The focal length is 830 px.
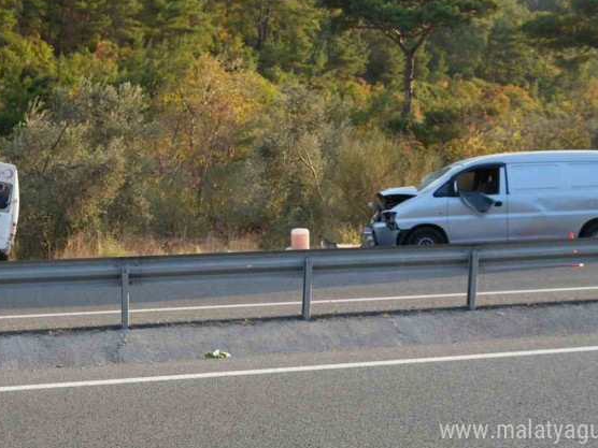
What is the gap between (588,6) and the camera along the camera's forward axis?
3981 cm

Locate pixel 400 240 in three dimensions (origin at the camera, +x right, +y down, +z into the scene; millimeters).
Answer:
(1800, 287, 14908)

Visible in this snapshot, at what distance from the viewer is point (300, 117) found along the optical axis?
2437 centimetres

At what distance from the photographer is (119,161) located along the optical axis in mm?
19818

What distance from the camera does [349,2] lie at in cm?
4263

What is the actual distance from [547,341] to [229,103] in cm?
3165

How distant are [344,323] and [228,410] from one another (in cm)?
257

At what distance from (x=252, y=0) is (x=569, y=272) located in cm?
6313

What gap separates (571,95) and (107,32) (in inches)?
1741

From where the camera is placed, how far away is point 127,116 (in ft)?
86.9

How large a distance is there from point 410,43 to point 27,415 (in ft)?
164

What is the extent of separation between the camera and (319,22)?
77.4m

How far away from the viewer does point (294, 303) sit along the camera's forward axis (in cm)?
1037

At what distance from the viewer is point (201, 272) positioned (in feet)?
26.7

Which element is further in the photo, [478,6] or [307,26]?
[307,26]

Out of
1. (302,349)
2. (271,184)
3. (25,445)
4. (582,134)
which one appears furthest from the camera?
(582,134)

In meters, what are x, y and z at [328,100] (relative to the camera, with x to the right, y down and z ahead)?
(1.19, -5.00, 33.83)

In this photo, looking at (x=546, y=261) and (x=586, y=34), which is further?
(x=586, y=34)

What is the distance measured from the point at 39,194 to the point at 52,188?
1.15 feet

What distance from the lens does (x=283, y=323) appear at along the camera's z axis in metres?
8.25

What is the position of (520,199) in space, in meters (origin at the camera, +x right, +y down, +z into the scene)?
(3.89, -0.44, 14.91)

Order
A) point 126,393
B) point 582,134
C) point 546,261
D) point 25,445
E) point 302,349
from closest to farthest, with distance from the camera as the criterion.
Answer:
point 25,445
point 126,393
point 302,349
point 546,261
point 582,134
